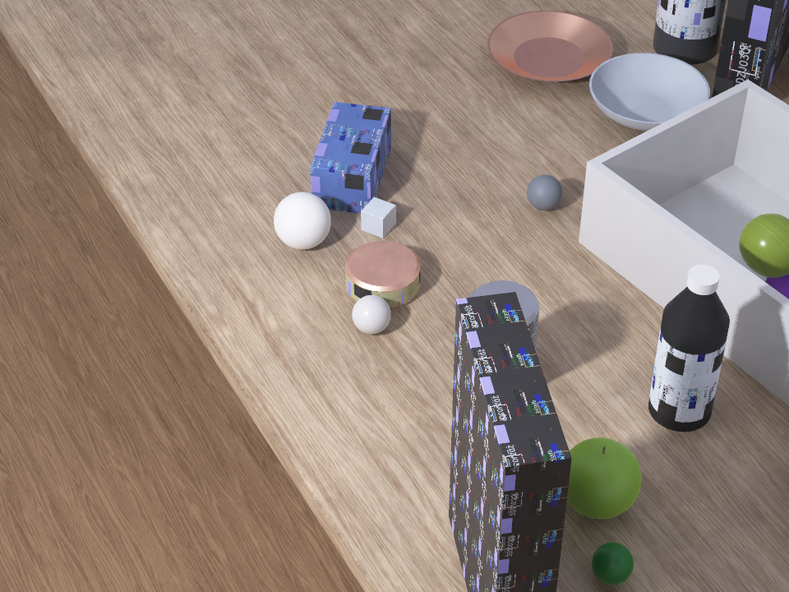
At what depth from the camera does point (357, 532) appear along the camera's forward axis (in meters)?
1.532

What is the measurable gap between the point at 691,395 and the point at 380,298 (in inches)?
14.04

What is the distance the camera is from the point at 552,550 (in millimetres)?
1290

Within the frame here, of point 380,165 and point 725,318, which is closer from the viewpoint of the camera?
point 725,318

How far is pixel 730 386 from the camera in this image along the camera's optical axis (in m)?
1.674

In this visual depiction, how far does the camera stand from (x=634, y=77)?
2061mm

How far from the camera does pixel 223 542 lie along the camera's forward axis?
231.4 cm

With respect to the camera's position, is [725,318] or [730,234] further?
[730,234]

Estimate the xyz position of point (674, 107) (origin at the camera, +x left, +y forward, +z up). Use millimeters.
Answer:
(-363, 2029, 244)

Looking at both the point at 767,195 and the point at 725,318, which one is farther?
the point at 767,195

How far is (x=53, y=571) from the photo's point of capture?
2.277 meters

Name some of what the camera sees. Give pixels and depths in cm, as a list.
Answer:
- plate (549,45): 213.2 cm
- bowl (647,89): 205.7 cm

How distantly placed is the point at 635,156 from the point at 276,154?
1.502ft

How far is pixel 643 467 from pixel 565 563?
0.150 metres

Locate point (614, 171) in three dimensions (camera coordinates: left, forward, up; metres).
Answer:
(-0.251, 1.786, 0.142)

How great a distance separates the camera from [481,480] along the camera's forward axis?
1.327 meters

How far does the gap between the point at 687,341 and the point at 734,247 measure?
32.9 cm

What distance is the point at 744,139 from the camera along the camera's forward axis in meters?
1.910
